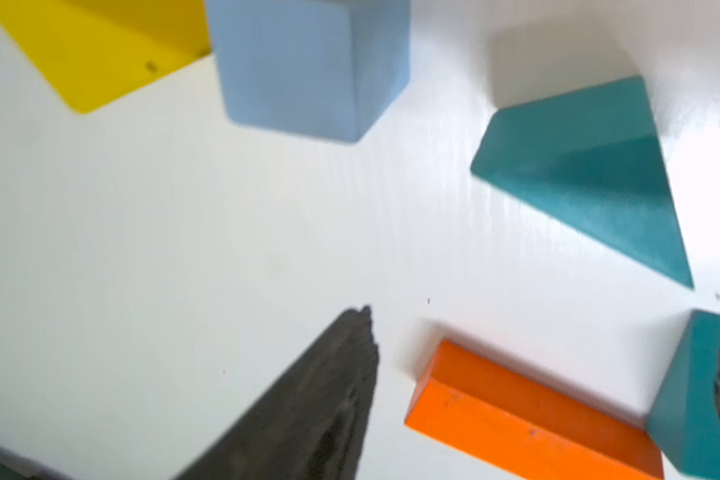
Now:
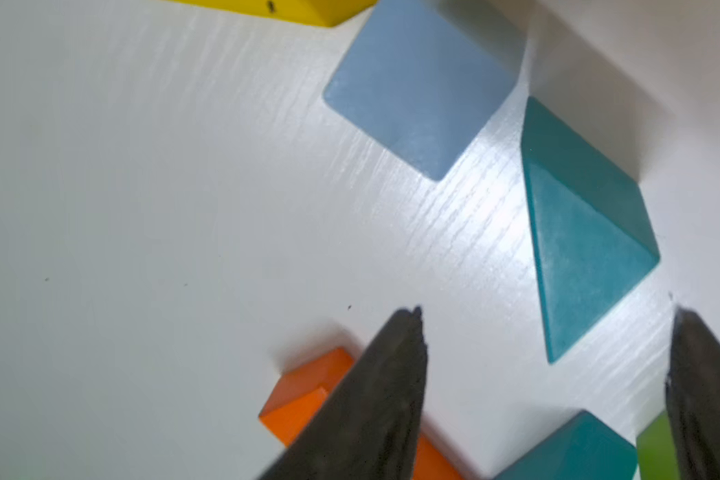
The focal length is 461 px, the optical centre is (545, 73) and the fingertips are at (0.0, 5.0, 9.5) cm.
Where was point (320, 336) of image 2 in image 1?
[423, 335]
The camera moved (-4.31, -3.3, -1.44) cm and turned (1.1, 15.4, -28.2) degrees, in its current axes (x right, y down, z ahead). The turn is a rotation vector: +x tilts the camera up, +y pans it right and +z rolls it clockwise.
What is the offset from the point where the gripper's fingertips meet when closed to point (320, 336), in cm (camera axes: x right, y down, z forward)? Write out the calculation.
Match in image 1: (423, 335)
Lens distortion: small
Without the rotation = (423, 335) rotated by (-1.1, -15.4, 28.2) degrees = (140, 252)
Shift in x = 140 − 320 = -180 px
Pixels from centre = 140 − 545 = -405 px
Depth = (focal length × move right − pixels from centre × move ahead) ÷ shift = (461 × (-4.31) − (-405) × (-1.44)) ÷ (-180) = (-1986.91 − 583.2) ÷ (-180) = -2570.11 ÷ (-180) = 14.3 cm
Right of the camera ≈ -7.0 cm
Down from the camera ≈ 7.7 cm
From the fingertips = (right, down, depth) − fingertips = (-7.0, 7.7, 14.3) − (0.0, 5.0, 9.5) = (-7.0, 2.7, 4.8) cm
Is that point where the fingertips would close? no
